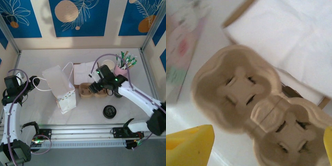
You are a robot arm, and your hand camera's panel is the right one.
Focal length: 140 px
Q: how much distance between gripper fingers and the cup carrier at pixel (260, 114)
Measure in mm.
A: 81 millimetres
